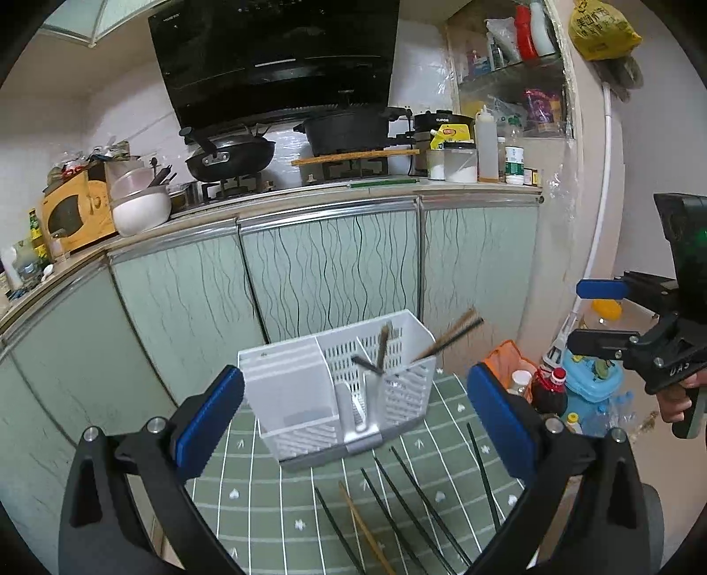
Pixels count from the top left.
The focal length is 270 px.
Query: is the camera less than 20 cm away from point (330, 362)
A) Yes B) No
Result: B
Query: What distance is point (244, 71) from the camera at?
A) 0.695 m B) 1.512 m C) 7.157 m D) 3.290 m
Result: A
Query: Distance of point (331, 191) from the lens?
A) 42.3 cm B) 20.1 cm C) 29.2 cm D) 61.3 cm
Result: D
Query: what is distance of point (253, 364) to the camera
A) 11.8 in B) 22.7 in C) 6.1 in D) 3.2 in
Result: A
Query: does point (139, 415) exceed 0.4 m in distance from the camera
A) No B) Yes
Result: B
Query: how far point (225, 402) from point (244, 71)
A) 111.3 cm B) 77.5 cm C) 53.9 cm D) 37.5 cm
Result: A
